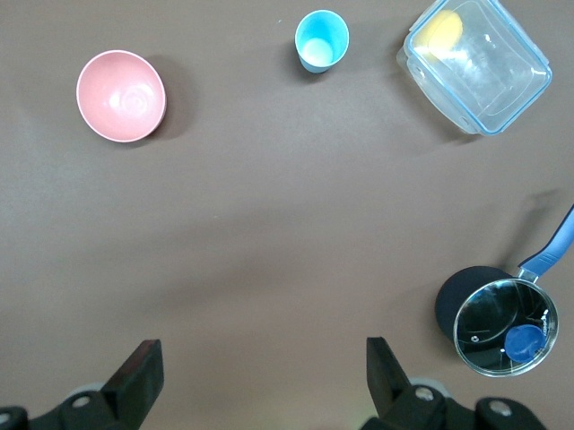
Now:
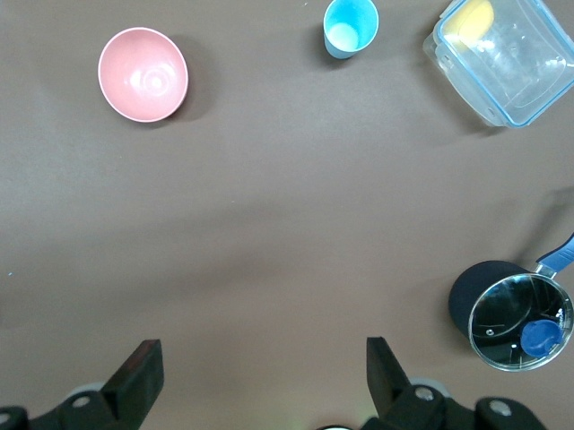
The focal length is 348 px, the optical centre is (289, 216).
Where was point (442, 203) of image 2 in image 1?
[423, 211]
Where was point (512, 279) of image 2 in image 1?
[494, 284]
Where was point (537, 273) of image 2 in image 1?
[519, 278]
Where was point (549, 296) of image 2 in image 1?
[533, 299]
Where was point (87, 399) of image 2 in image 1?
on the gripper
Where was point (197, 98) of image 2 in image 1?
[177, 117]
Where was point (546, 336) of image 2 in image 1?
[530, 341]
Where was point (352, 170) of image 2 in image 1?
[332, 182]
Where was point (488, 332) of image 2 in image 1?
[473, 339]
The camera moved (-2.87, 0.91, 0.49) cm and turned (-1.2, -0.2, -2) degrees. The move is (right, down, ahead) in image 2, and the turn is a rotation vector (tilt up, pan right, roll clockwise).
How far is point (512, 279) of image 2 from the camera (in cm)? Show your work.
Match in image 1: (494, 284)
Lens distortion: small
Corrected for the turn = (494, 284) rotated by (1.2, 0.2, 2) degrees = (492, 284)
Shift in x = 492 − 512 = -20 px
Pixels from centre = 492 − 289 = 203 px
Depth = (focal length × move right − pixels from centre × move ahead) / shift = (348 × (-2.87) − 203 × 0.49) / (-20) = (-998.76 − 99.47) / (-20) = -1098.23 / (-20) = 54.9 cm
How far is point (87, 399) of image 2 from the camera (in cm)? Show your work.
Match in image 1: it moves with the camera, so can't triangulate
Depth ≈ 10.4 cm
